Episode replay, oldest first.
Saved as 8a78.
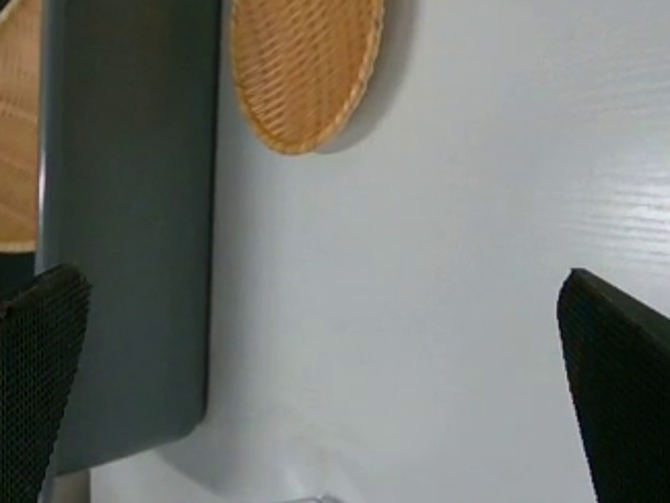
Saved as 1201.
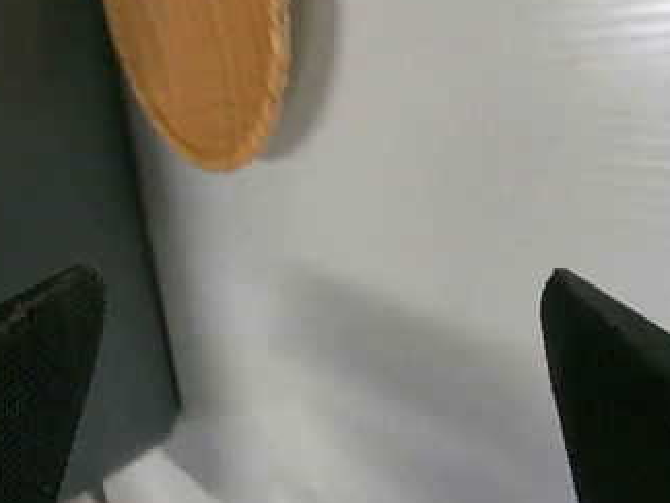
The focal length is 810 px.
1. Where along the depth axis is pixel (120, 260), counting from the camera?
approx. 538 mm
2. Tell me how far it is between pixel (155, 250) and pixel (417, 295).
approx. 272 mm
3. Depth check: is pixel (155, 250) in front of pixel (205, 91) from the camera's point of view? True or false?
false
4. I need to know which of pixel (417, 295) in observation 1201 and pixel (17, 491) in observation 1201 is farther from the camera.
pixel (417, 295) in observation 1201
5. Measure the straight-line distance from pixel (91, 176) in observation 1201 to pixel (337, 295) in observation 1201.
approx. 211 mm
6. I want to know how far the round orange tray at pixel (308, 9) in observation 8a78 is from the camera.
approx. 522 mm
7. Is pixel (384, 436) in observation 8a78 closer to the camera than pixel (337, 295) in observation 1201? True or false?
false
